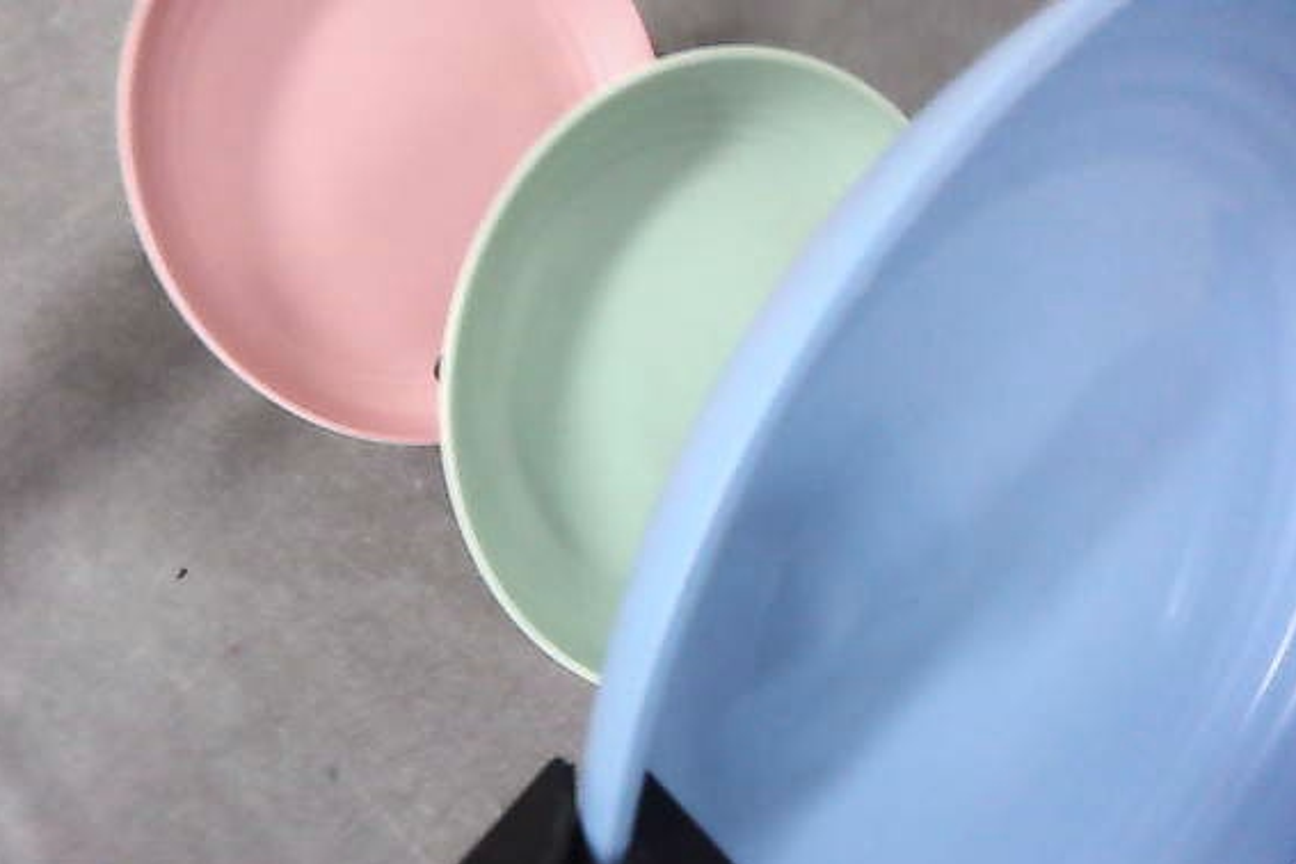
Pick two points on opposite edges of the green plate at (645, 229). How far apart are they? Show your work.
Actual size: about 16.1 cm
Edge pixels: (476, 563), (763, 48)
Size in pixels = sqrt((763 - 476)^2 + (563 - 48)^2) = 590 px
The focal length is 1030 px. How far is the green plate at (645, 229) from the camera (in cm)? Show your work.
Distance = focal length * actual size / size in pixels = 1030 * 16.1 / 590 = 28.1 cm
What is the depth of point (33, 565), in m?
0.44
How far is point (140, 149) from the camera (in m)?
0.34
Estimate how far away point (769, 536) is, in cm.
14.1
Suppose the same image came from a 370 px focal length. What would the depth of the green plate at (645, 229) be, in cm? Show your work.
Distance = focal length * actual size / size in pixels = 370 * 16.1 / 590 = 10.1 cm
